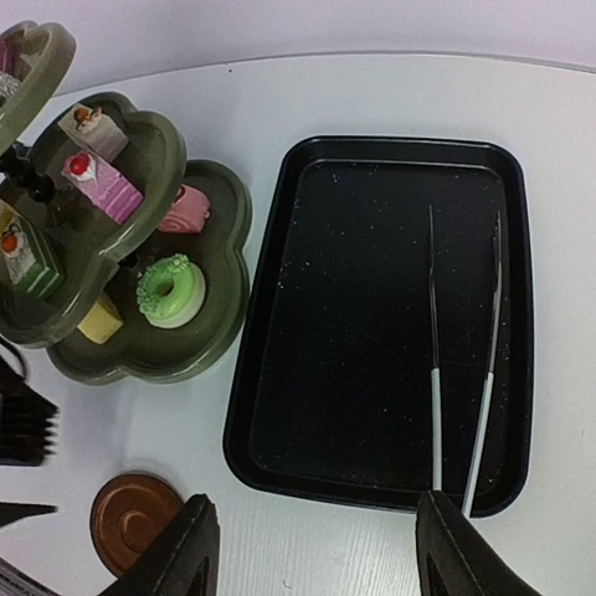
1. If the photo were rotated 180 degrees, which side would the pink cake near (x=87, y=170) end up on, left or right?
Right
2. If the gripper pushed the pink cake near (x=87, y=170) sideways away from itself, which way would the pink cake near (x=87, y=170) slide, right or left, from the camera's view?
Left
